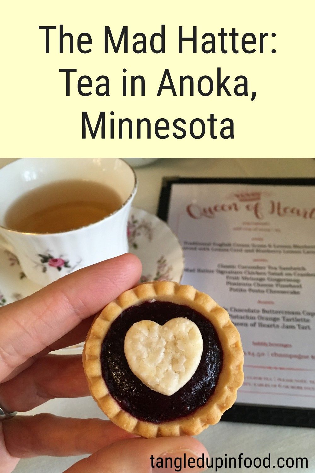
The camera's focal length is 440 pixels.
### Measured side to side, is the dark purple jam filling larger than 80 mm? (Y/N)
N

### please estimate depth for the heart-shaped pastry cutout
approx. 130 mm

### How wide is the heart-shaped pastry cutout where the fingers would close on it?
approx. 23 mm

